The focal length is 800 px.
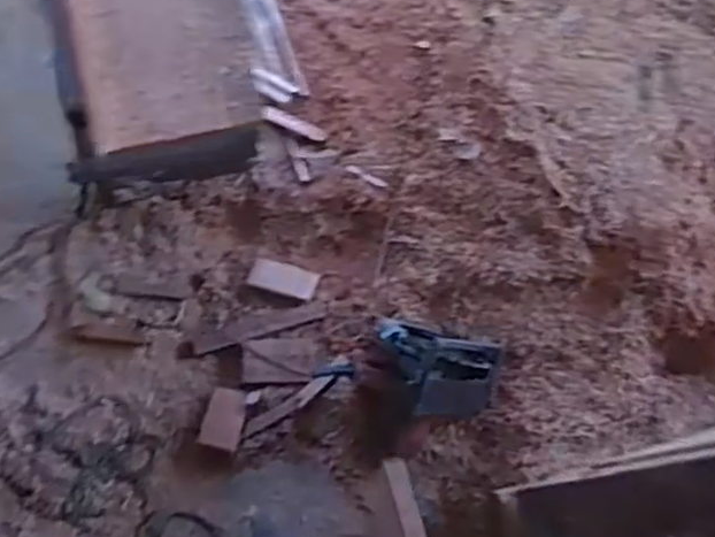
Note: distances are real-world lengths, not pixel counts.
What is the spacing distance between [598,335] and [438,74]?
22.93 inches

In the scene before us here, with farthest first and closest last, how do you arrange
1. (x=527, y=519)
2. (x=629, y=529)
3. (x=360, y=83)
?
(x=360, y=83) → (x=527, y=519) → (x=629, y=529)

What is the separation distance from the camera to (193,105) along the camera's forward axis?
122.4cm

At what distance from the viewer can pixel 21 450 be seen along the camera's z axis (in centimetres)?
151.4

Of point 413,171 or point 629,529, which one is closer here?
point 629,529

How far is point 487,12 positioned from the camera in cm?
156.7

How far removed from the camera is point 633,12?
1.61m

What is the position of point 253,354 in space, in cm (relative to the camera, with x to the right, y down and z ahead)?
(-19.6, 16.3, 151.2)

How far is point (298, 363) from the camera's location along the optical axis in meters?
1.54

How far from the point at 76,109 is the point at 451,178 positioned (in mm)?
681

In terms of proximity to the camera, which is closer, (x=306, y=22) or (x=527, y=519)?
(x=527, y=519)

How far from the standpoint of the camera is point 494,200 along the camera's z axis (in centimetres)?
150.4

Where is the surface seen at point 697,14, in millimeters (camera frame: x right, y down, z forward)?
(683, -511, 1619)

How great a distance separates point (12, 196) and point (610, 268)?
1245 millimetres

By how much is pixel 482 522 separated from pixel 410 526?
657mm

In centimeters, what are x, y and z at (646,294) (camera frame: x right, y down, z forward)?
(53.9, 4.9, 150.1)

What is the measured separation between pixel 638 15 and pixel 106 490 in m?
1.39

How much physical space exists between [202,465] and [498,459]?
0.54m

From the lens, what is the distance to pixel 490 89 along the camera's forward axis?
1523 millimetres

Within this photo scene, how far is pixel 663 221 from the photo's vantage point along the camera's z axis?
4.863ft

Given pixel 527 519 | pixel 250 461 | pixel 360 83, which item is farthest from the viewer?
pixel 360 83

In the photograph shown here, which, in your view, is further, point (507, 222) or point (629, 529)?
point (507, 222)

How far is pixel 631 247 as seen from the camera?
1.45 meters
